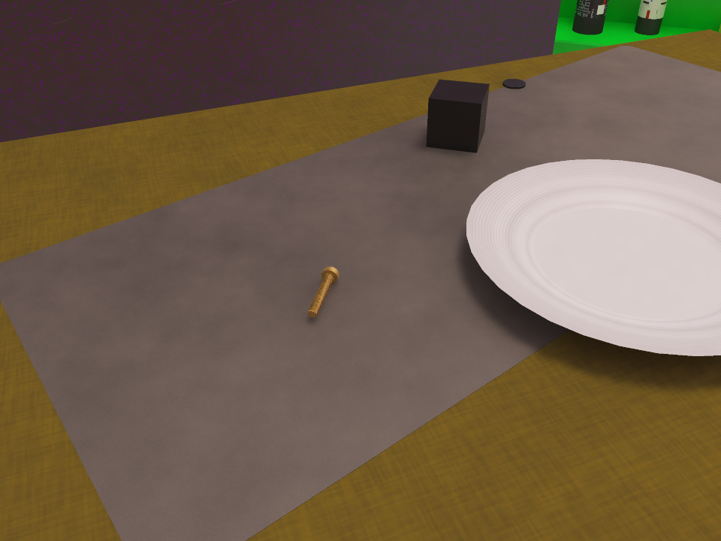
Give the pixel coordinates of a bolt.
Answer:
(328,279)

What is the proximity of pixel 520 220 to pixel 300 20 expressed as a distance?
1.812 ft

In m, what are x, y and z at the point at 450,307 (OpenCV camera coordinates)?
(0.048, 0.020, 0.348)

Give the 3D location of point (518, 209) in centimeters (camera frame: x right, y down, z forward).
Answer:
(9.8, -3.8, 40.5)

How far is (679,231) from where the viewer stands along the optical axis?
39.5 centimetres

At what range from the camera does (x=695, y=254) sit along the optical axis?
1.234 feet

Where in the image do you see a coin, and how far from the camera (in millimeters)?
(514,83), 593 millimeters

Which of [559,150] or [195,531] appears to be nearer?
[195,531]

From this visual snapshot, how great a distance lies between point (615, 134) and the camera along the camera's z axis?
51.2 cm

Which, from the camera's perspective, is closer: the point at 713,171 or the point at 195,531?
the point at 195,531

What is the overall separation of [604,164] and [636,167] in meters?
0.02

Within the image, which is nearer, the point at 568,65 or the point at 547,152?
the point at 547,152

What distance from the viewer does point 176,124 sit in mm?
541

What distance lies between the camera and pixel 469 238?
0.37 metres

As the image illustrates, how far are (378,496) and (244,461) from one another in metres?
0.06

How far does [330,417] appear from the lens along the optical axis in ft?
0.95

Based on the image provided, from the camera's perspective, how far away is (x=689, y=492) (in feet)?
0.84

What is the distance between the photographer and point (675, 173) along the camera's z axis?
0.42 m

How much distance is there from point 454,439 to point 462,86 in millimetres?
302
